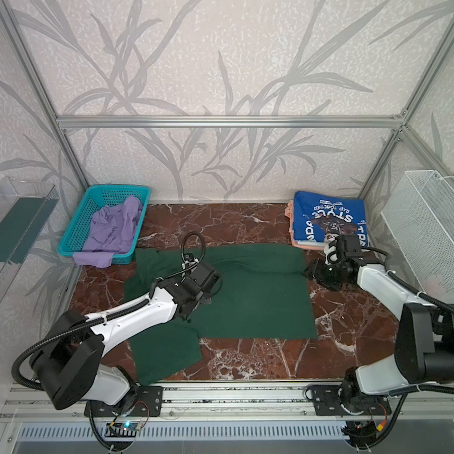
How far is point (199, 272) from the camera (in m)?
0.679
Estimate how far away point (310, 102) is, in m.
0.948
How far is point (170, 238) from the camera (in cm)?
112.3
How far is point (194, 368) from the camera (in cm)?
80.7
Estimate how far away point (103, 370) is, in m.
0.542
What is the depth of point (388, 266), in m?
1.084
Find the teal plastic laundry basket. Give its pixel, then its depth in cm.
(75, 240), 103.9 cm
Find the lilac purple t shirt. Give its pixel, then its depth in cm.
(113, 229), 112.2 cm
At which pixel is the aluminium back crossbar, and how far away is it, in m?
(375, 122), 0.969 m
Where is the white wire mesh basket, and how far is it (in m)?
(447, 263), 0.791 m
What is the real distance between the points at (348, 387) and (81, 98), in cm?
115.0
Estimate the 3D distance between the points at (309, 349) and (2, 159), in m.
1.030
